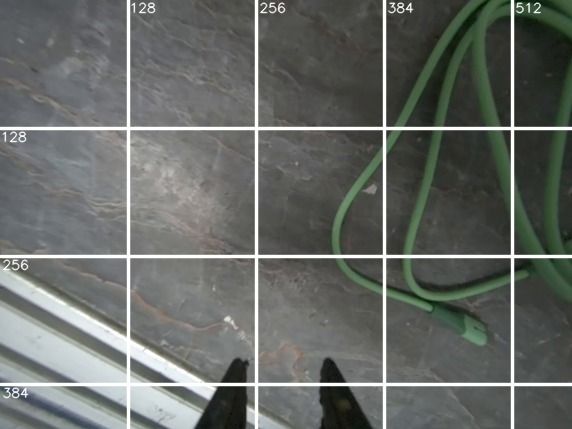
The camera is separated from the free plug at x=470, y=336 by 13.5 cm.
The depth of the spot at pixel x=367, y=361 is 14.7 cm.
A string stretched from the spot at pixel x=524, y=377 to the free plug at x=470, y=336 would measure 6.1 cm.
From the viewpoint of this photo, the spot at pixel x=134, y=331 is 13.5 cm away.
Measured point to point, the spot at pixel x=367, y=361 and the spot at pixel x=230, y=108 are 14.0 cm apart.
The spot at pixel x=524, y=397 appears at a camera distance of 16.2 cm.
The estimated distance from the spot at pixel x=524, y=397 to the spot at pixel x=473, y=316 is 7.3 cm.
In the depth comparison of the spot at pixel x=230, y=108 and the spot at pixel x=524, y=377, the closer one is the spot at pixel x=230, y=108.
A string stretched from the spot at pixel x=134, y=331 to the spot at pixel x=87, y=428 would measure 6.9 cm.
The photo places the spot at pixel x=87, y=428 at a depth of 15.0 cm.
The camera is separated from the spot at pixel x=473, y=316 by 14.3 cm.
